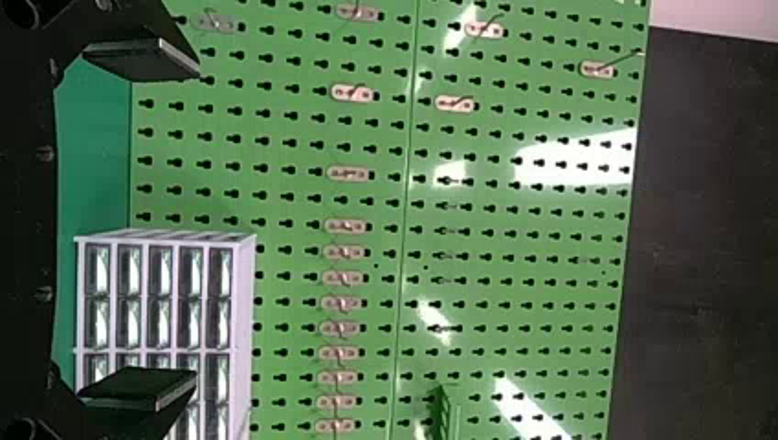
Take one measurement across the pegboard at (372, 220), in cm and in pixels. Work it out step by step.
Physical span ~ 98.2 cm
Edge pixels: (133, 220), (626, 220)
Span in the image = 626 - 133 = 493 px
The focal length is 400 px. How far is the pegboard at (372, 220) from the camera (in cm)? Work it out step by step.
Distance = focal length * physical span / span in the image = 400 * 98.2 / 493 = 79.7 cm
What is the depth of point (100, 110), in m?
0.593
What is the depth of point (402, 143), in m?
0.761
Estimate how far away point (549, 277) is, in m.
0.832
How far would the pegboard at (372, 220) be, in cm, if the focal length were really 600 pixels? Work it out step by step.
Distance = focal length * physical span / span in the image = 600 * 98.2 / 493 = 119.5 cm
